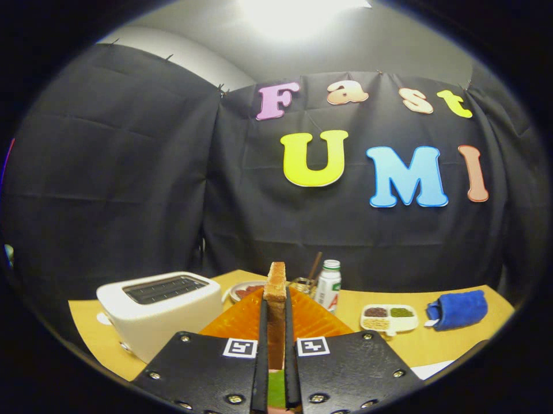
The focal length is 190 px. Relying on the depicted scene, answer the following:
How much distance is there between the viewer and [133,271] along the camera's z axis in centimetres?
56.9

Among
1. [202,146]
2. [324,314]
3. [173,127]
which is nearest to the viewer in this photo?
[324,314]

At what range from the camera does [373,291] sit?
57.5cm

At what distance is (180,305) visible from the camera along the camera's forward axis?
0.615ft

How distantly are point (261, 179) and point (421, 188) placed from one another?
68.6 centimetres

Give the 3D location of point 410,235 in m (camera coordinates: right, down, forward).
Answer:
(0.495, 0.118, 0.545)

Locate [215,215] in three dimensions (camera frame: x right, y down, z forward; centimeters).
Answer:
(-30.7, 4.8, 90.5)

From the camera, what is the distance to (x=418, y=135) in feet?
1.79

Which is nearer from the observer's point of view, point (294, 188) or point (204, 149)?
point (294, 188)

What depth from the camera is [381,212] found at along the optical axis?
1.998 ft

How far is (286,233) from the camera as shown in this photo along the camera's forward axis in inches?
29.69

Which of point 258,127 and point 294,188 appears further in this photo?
point 258,127

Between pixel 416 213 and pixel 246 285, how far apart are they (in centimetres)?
69.1

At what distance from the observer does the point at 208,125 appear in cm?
93.4

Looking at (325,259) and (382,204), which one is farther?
(325,259)

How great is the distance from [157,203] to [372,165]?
91.6 centimetres

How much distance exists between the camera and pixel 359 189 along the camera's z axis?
65.4cm

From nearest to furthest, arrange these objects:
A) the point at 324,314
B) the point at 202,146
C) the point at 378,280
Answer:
the point at 324,314, the point at 378,280, the point at 202,146

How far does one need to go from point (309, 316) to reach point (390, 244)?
0.63 metres

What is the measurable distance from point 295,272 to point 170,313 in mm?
611

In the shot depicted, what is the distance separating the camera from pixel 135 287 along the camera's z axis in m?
0.20

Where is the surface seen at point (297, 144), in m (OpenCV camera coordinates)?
(0.094, -0.324, 0.784)

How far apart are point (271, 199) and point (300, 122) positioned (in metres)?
0.45
